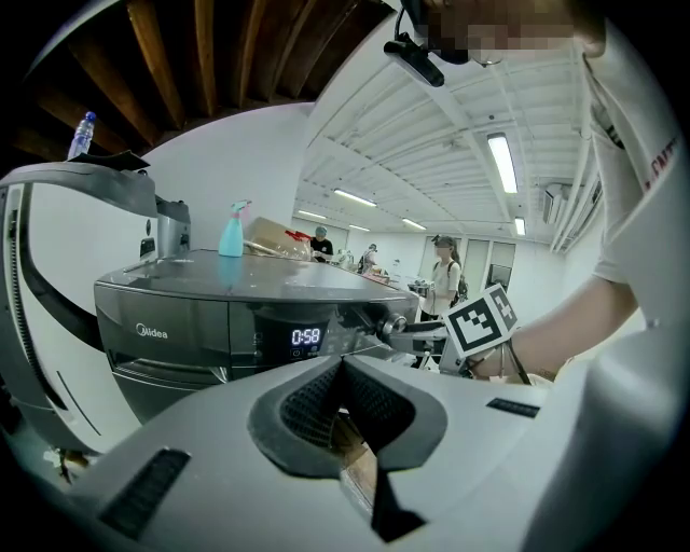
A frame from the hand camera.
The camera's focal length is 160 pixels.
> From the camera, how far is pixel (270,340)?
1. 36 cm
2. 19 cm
2
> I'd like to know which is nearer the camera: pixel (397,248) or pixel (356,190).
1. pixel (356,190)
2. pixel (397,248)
1
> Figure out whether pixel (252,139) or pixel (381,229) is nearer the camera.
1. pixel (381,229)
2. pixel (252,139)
2
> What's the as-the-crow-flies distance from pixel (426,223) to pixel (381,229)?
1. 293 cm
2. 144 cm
2
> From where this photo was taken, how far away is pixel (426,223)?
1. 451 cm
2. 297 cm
1
